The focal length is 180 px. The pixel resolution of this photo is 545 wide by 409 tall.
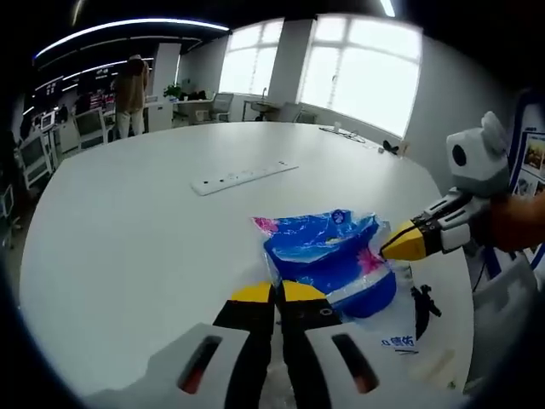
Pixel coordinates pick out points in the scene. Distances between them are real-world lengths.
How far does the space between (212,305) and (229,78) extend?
14.858 feet

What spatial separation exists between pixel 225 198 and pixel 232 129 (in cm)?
58.8

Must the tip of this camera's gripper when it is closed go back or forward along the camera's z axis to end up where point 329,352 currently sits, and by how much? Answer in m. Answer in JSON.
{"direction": "back", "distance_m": 0.081}

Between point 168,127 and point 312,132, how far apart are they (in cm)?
250.2

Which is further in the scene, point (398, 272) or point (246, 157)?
point (246, 157)

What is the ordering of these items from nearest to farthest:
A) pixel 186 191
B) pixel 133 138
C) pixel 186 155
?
pixel 186 191
pixel 186 155
pixel 133 138

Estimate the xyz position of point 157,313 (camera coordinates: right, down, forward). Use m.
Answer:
(-0.119, 0.110, 0.121)

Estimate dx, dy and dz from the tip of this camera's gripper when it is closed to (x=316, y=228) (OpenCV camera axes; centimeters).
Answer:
(4.3, -2.4, 5.7)

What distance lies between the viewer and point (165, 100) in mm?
2309

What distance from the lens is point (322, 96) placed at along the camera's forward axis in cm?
231.7

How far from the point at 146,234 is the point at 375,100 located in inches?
103.93

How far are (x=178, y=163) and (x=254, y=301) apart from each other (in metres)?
0.42

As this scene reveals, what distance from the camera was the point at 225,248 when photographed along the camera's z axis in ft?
0.71

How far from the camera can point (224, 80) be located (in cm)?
347.3

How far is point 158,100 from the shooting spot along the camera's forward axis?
9.562 feet

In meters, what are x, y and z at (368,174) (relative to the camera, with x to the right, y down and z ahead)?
(0.336, -0.105, 0.597)

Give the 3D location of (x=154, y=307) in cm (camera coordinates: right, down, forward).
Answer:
(-12.4, 10.5, 12.6)

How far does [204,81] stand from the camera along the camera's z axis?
12.854 feet

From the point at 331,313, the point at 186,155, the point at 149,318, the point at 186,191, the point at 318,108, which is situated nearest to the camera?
the point at 331,313

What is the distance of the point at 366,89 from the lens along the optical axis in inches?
73.24

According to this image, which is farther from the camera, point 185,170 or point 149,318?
point 185,170

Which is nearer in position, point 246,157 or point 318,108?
point 246,157

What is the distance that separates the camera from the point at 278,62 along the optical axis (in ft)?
8.03

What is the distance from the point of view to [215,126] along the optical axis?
809 mm

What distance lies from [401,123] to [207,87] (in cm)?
467.6

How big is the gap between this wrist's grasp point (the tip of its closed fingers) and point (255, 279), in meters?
0.08

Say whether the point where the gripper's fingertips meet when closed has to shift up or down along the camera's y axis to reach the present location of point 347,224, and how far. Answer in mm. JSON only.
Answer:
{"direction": "up", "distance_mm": 26}
